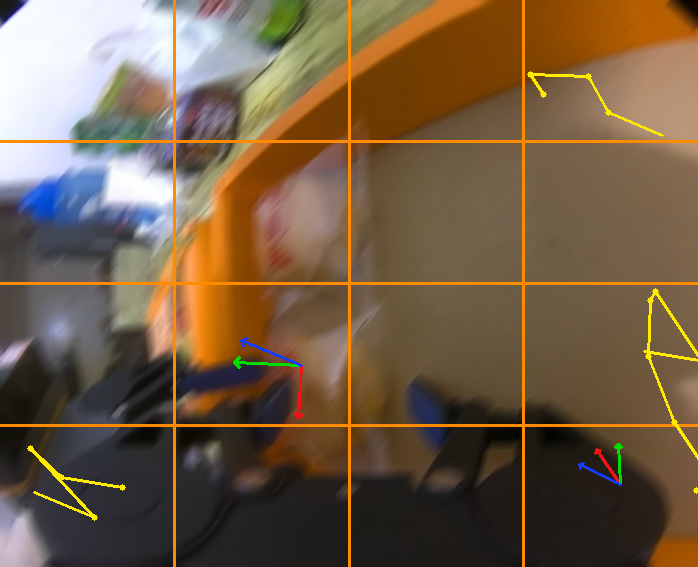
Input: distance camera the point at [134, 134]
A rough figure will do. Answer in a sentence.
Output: In camera coordinates, the point at [134, 134] has a depth of 47 centimeters.
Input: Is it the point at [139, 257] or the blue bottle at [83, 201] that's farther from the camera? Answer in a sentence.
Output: Of the point at [139, 257] and the blue bottle at [83, 201], the one sitting further away is the point at [139, 257].
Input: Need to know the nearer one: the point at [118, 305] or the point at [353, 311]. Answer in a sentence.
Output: Between the point at [118, 305] and the point at [353, 311], the lens is nearest to the point at [353, 311].
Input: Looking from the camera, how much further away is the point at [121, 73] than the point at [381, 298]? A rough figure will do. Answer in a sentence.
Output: With the point at [381, 298] set to zero depth, the point at [121, 73] sits at 11 centimeters.
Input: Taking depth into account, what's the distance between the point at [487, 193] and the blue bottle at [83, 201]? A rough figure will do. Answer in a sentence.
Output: From the point at [487, 193] to the blue bottle at [83, 201] it is 60 centimeters.
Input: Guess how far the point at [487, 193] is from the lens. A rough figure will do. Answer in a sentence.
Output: Along the camera's viewing axis, the point at [487, 193] is 13 centimeters out.
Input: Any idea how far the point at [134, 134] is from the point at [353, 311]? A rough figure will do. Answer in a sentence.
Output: The vector from the point at [134, 134] to the point at [353, 311] has a length of 61 centimeters.
